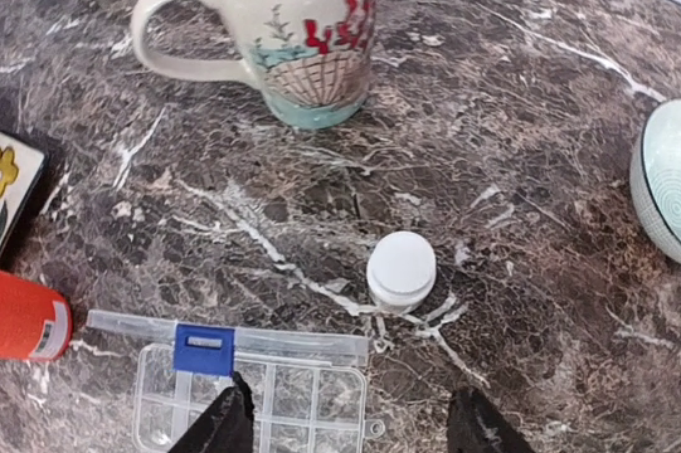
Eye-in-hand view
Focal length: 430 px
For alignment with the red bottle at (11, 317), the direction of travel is left.
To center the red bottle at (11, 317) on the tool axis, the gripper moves 186 millimetres to the left and 54 millimetres down.
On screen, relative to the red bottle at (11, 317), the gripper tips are lower.
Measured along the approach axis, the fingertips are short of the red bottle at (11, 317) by 70 millimetres.
